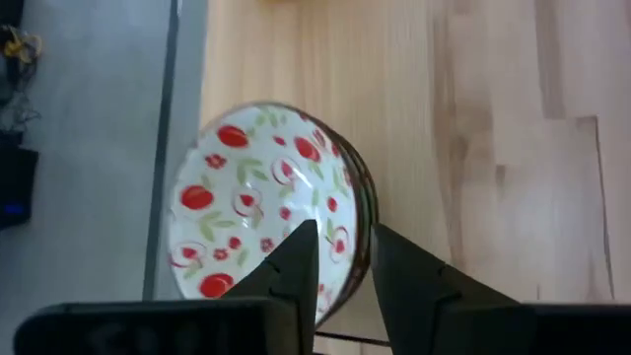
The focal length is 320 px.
Operator: please estimate depth for the spot at <292, 278>
(Unit: feet) Return JSON.
Robot: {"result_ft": 0.2}
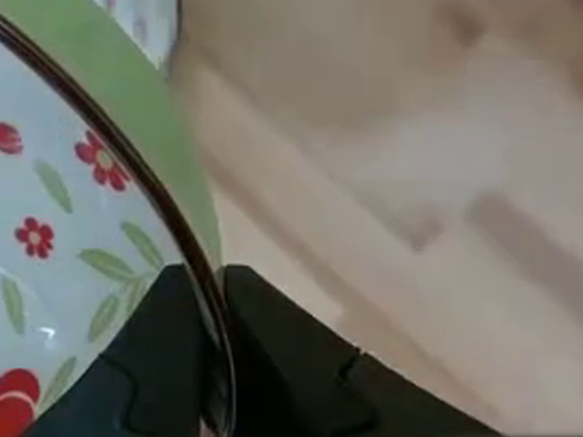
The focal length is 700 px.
Operator: please estimate depth for the spot at <256, 262>
(Unit: feet) Return JSON.
Robot: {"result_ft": 1.1}
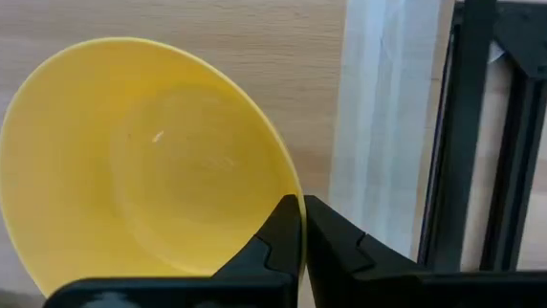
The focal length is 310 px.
Operator: please estimate depth for the spot at <501, 207>
(Unit: feet) Return JSON.
Robot: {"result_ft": 0.9}
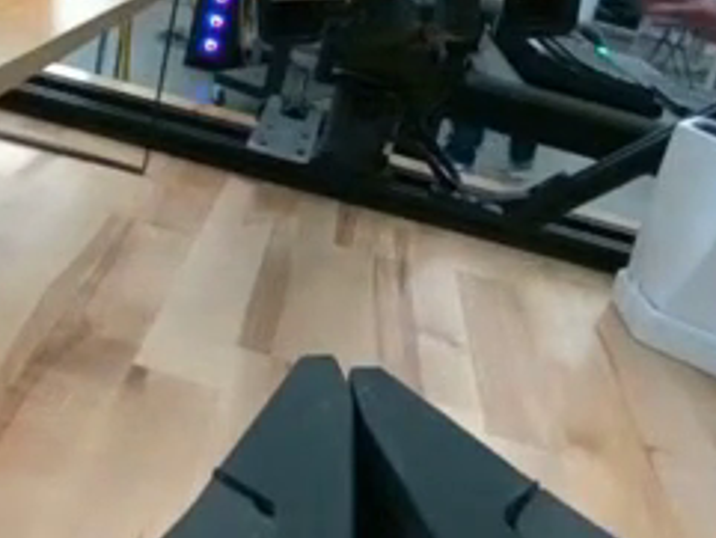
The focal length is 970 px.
Operator: please estimate depth for the spot at <429, 316>
(Unit: feet) Return JSON.
Robot: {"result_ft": 2.2}
